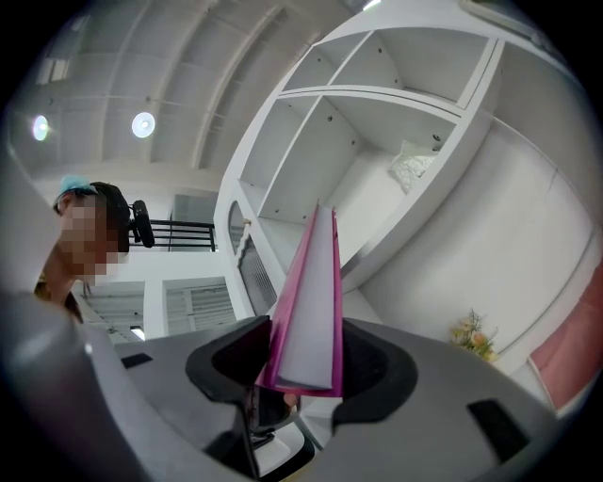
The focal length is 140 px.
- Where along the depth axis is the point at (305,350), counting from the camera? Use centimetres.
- Somewhere near 6.1 cm.
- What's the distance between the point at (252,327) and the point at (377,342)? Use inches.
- roughly 2.6 in
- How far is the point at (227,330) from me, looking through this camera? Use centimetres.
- 6.3 cm, roughly.
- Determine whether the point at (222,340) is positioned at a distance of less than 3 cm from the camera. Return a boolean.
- False
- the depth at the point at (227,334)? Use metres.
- Maybe 0.059 m.
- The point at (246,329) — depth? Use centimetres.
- I'd say 6.6 cm.
